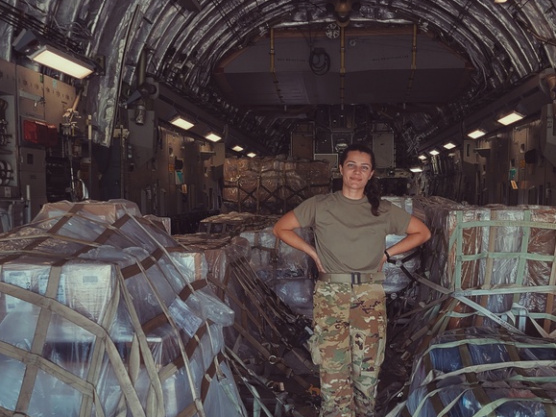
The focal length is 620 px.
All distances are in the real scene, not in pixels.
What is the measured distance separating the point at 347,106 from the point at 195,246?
1911cm

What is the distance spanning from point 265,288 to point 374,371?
3699 mm

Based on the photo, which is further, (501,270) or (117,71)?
(117,71)

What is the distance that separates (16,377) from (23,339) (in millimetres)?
169

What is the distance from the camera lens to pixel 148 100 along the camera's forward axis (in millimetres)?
12153

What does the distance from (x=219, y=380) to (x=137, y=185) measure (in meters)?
9.18

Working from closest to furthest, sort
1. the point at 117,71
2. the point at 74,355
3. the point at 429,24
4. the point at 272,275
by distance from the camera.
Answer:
the point at 74,355
the point at 272,275
the point at 117,71
the point at 429,24

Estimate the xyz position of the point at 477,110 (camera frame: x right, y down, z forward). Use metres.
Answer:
(5.28, -2.59, 16.57)

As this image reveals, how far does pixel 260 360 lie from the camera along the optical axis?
5749 millimetres

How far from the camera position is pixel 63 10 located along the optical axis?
9348 mm

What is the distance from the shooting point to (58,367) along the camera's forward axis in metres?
2.72

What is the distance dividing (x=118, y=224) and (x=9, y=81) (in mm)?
5197

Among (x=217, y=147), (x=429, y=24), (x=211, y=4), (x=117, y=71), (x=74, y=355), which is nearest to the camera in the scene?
(x=74, y=355)

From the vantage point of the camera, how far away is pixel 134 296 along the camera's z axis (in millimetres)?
3277

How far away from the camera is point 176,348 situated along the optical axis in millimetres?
3253

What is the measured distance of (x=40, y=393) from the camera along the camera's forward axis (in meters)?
2.76

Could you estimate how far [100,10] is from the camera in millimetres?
10021

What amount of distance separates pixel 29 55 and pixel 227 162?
6.24 m

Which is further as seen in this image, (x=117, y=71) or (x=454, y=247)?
(x=117, y=71)

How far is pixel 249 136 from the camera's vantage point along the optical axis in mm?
23455

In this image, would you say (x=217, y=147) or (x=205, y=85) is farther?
(x=217, y=147)

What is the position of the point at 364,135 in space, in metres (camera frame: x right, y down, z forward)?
(3.42, -2.85, 24.79)

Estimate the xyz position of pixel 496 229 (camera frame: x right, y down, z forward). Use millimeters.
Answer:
(1841, 176, 5221)
